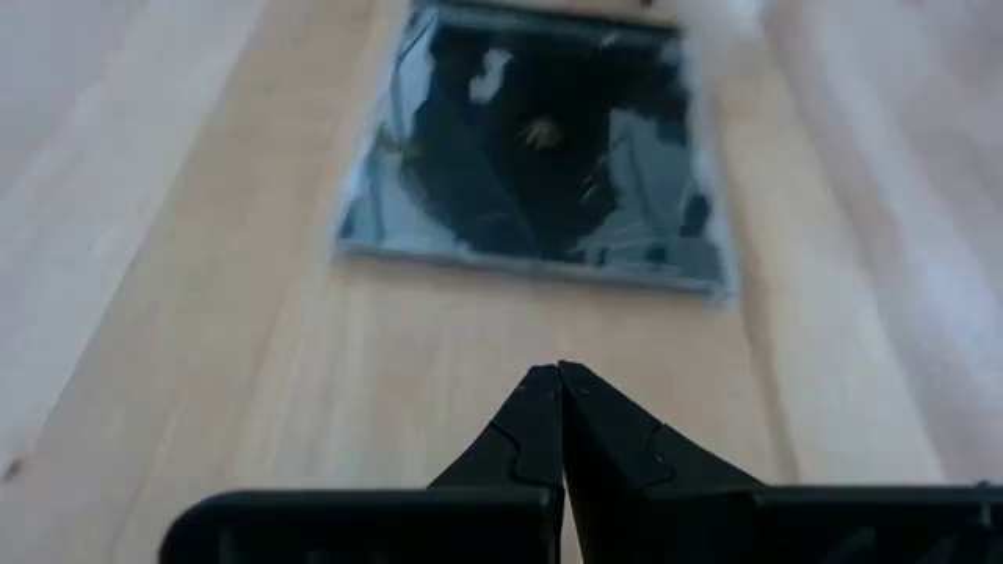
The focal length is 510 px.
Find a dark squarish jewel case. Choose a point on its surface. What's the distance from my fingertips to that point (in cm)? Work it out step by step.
Where the fingertips would meet: pixel (553, 375), depth ≈ 11.0 cm
Dark squarish jewel case: pixel (539, 157), depth ≈ 19.1 cm
Forward = object depth − fingertip depth = 19.1 − 11.0 = 8.1 cm
Right of the fingertips ≈ 0.3 cm
Down from the fingertips ≈ -6.8 cm
Straight-line distance = √(forward² + right² + down²) = √(8.1² + 0.3² + (-6.8)²) = 10.6 cm
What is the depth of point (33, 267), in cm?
14.6
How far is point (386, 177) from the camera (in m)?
0.179
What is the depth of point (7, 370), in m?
0.127
